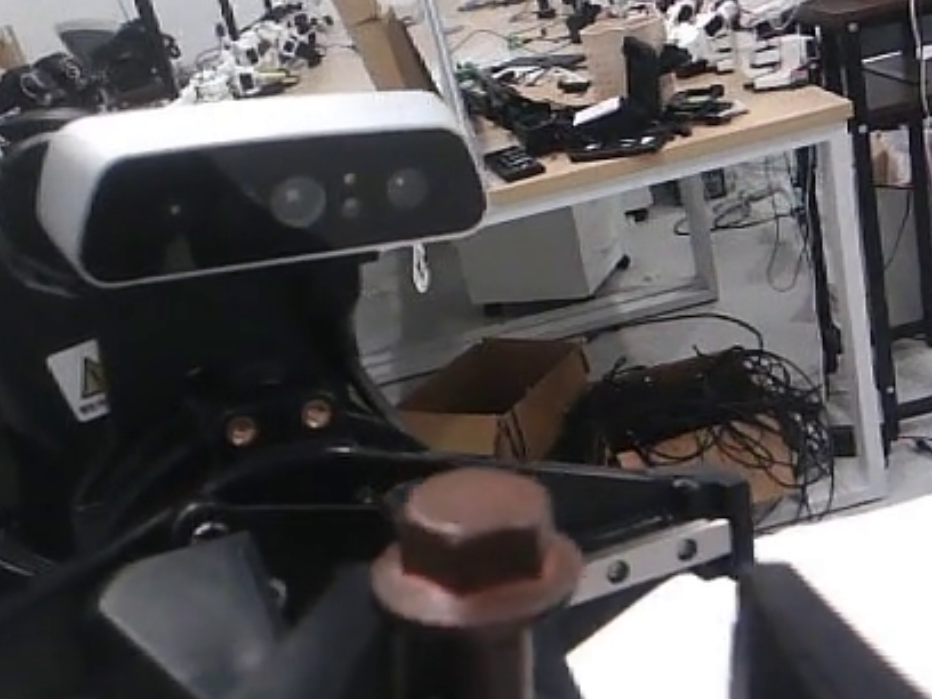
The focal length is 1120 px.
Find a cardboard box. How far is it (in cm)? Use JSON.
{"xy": [535, 380], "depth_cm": 233.4}
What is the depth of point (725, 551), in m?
0.22
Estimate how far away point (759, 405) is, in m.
2.06
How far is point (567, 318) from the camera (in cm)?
308.3
